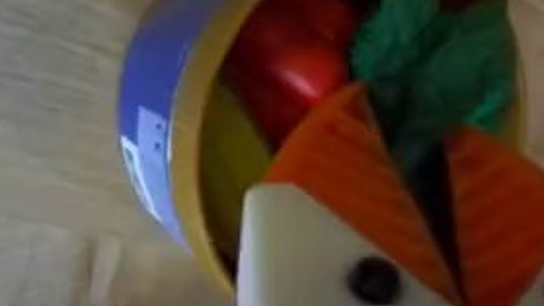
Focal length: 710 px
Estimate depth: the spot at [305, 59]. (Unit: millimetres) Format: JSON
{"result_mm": 258}
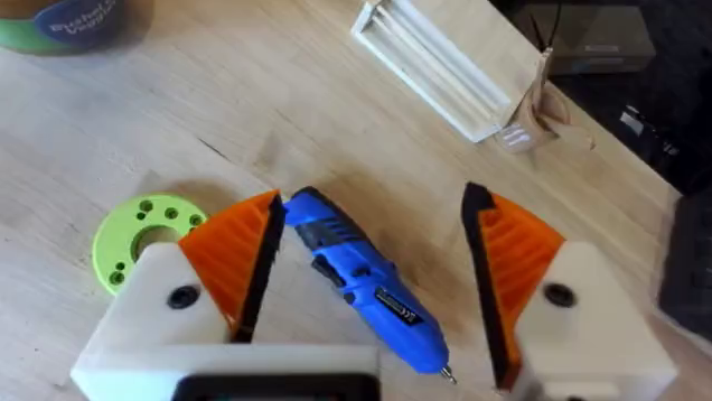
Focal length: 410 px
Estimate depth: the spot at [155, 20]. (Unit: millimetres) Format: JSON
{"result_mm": 392}
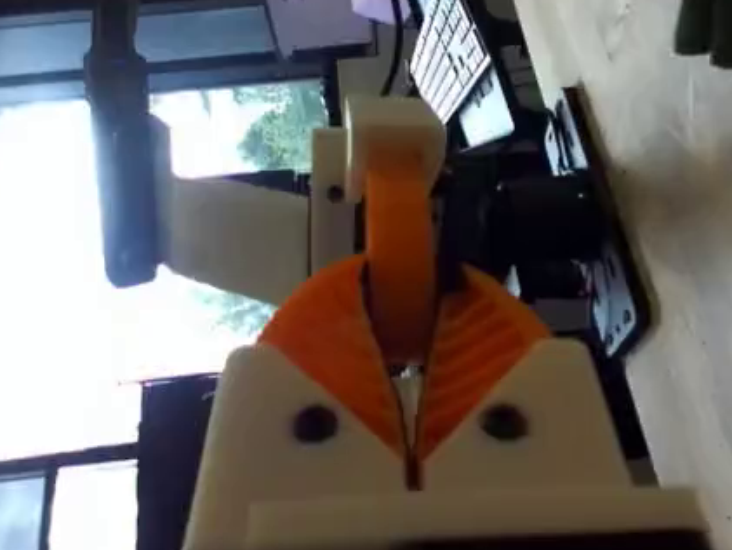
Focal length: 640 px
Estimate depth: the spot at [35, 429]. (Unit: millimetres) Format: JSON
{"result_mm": 3261}
